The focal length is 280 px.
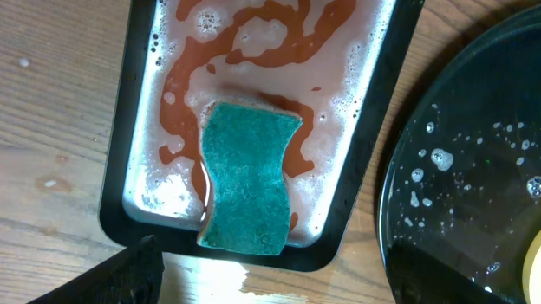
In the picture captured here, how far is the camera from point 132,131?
217 millimetres

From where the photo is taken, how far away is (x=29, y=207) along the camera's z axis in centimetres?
23.1

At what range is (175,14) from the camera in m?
0.205

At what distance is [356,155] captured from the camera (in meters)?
0.246

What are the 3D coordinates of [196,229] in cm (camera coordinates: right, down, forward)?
(-6.5, 6.8, 25.0)

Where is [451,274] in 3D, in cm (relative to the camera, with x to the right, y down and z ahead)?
(4.4, 3.0, 6.7)

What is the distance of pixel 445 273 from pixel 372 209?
0.221 metres

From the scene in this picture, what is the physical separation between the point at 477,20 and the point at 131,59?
288mm

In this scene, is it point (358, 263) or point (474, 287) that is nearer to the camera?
point (474, 287)

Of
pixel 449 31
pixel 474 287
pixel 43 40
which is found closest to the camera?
pixel 474 287

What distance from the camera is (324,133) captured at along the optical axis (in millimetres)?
245

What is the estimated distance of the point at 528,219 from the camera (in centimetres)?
30.0

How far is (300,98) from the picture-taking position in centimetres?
23.4

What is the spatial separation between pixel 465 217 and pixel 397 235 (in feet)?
0.251

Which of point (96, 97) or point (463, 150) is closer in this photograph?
point (96, 97)

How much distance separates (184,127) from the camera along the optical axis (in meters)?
0.227

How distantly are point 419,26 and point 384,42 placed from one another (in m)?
0.039

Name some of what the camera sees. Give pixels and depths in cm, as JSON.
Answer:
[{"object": "sponge", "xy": [246, 174], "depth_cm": 21.3}, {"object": "soap tray", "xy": [117, 170], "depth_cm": 21.4}]
